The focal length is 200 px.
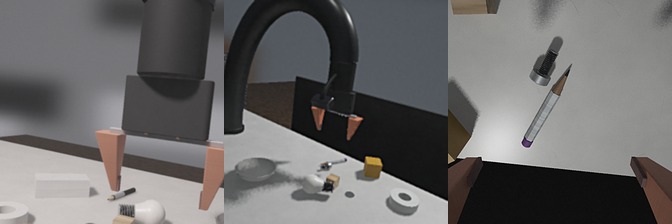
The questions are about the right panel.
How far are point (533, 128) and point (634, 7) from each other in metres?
0.14

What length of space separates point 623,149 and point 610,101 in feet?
0.21

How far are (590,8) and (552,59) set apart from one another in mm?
53

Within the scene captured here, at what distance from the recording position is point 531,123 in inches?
8.61

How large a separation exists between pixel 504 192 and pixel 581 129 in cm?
48.9

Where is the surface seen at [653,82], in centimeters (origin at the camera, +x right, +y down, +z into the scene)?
(9.1, -2.9, 20.3)

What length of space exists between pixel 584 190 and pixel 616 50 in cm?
57.4

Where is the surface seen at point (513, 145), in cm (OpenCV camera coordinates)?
(-5.4, 3.9, 23.1)

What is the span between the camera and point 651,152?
0.784 ft

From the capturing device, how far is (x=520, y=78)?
197 millimetres

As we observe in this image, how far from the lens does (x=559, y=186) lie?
0.67m

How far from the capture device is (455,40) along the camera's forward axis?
18.0 centimetres

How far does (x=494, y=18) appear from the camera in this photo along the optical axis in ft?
0.57

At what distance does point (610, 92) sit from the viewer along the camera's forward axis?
20.6 centimetres

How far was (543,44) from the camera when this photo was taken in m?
0.18

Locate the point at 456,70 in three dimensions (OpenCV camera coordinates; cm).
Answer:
(-10.1, -4.1, 19.2)

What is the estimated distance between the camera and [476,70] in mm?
193
